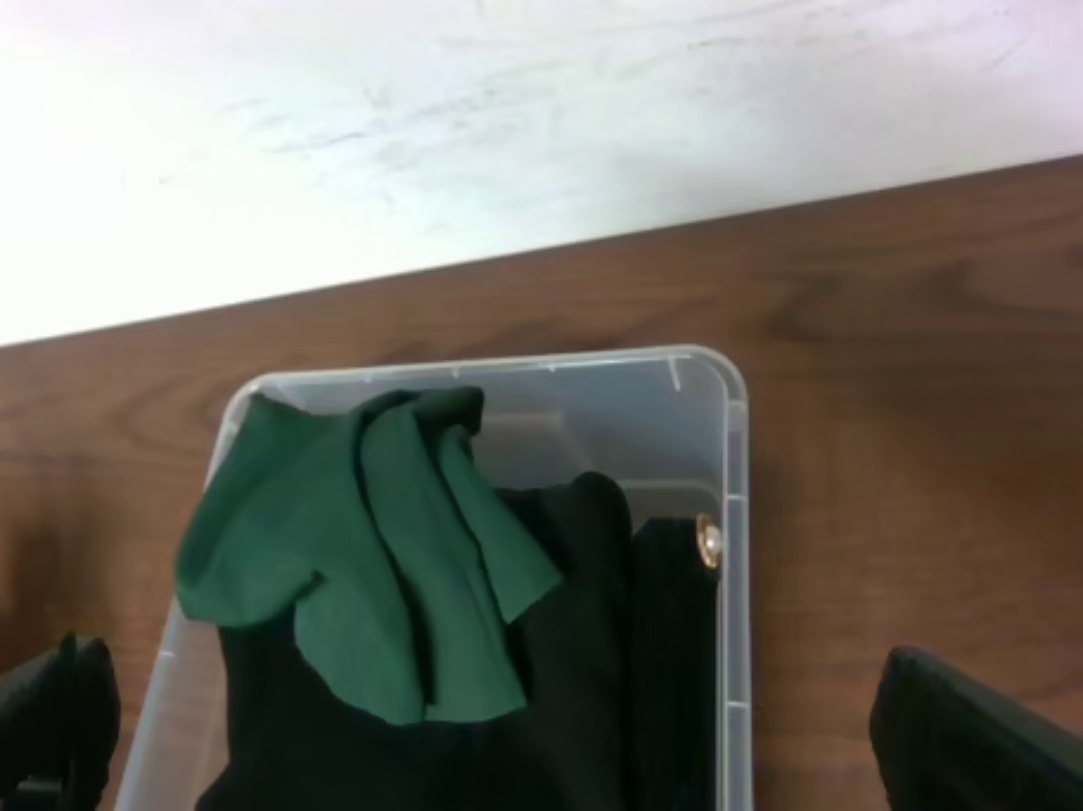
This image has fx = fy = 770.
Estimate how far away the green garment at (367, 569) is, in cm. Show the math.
Actual span ≈ 13.8 cm
Edges: (367, 401), (367, 710)
Span in the image = 710 - 401 = 309 px
Depth = focal length * actual span / span in the image = 770 * 13.8 / 309 = 34.4 cm
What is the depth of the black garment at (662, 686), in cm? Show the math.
Actual span ≈ 3.3 cm
Edges: (631, 686), (714, 686)
Span in the image = 714 - 631 = 83 px
Depth = focal length * actual span / span in the image = 770 * 3.3 / 83 = 30.6 cm
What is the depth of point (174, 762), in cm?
36.5
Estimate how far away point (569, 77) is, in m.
0.436
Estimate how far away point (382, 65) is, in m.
0.436
